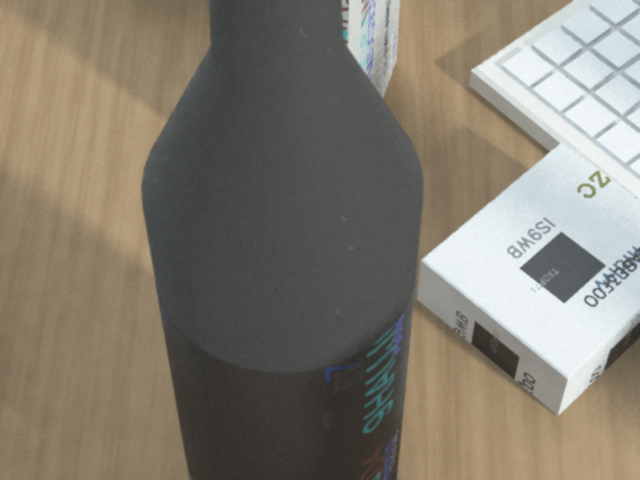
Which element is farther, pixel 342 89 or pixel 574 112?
pixel 574 112

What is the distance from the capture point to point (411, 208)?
37.4 centimetres

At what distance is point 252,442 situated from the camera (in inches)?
16.88

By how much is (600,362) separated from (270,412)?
7.30 inches

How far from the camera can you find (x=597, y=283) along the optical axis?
1.817 feet

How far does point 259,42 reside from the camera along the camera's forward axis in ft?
1.047

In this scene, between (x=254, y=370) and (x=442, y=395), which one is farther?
(x=442, y=395)

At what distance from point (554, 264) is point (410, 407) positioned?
0.079 meters

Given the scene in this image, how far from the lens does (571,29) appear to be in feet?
2.129

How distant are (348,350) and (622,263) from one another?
20.2cm

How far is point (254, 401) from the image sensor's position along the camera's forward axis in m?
0.408

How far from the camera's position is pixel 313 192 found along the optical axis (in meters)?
0.348

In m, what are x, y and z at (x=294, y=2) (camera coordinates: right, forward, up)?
(-0.006, 0.310, 0.051)

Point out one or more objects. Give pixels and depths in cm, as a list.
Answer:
- box (544, 277): 55.5 cm

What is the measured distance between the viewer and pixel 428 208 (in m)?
0.612

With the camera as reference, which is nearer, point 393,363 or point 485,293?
point 393,363

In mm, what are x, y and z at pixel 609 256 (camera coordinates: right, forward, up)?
(113, 561, -6)

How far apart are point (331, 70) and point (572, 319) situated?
239 millimetres
